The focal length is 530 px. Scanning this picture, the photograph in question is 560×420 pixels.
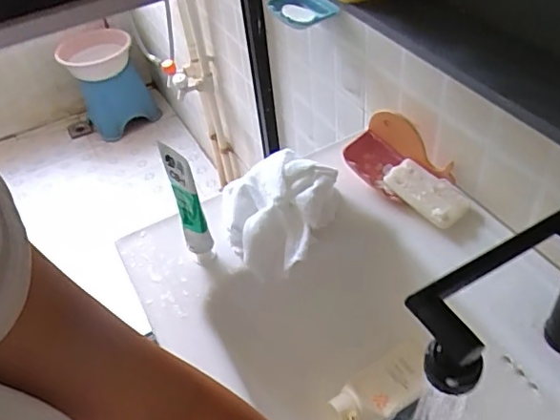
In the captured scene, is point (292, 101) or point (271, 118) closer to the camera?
point (292, 101)

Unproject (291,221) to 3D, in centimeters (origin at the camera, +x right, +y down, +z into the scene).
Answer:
(1.6, 1.7, 75.6)

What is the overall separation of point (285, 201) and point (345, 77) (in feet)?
1.069

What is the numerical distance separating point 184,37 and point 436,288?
1558 mm

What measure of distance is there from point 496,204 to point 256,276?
338 mm

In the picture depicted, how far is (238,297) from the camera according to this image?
28.83 inches

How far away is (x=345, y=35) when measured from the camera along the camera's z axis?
89.1cm

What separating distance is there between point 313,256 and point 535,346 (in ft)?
0.984

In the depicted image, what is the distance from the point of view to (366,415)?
68.6 cm

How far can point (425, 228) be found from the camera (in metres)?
0.743

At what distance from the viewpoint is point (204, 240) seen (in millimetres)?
702

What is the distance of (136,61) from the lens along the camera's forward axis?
271.3cm

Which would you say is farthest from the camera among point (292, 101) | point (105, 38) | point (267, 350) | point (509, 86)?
point (105, 38)

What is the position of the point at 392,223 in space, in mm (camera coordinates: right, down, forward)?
(164, 20, 776)

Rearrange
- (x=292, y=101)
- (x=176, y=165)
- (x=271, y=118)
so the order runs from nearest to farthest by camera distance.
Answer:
(x=176, y=165) < (x=292, y=101) < (x=271, y=118)

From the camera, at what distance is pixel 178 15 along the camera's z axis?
1808mm

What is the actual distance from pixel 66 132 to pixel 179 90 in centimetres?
129.7

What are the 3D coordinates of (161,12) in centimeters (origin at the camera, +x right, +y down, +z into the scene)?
(-47.7, -79.3, 214.3)

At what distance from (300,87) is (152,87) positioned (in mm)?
1819

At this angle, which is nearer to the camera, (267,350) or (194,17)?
(267,350)

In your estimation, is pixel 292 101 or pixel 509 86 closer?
pixel 509 86

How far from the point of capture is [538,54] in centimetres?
51.5

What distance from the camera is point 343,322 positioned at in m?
0.712
